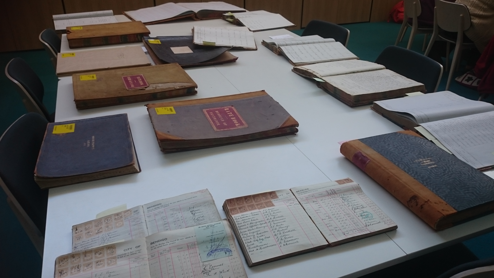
camera range to the spot at pixel 483,4	10.9ft
dist the spot at pixel 74,158 to the leather-bound ledger at 220,121	1.5ft
d(the tan leather book spine at 401,184, the open ledger book at 303,219)	1.0ft
the handwritten ledger page at 342,211 to the worn book spine at 105,40 dist	5.8ft
lens-to-open ledger book at 303,219 distance	4.0ft
more distant: the leather-bound ledger at 220,121 or the handwritten ledger page at 342,211	the leather-bound ledger
farthest of the dark blue book cover and the worn book spine at 105,40	the worn book spine
